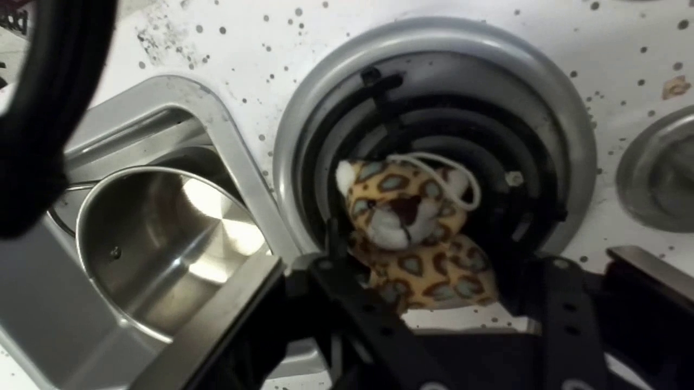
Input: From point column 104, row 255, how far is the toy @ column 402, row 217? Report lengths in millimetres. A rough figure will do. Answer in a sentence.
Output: That's roughly 215 millimeters.
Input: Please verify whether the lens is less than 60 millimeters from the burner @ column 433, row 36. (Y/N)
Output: N
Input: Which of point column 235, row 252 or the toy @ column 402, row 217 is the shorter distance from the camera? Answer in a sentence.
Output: The toy @ column 402, row 217 is closer to the camera.
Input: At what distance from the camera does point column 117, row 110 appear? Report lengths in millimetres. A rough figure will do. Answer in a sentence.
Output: It's 184 millimeters away.
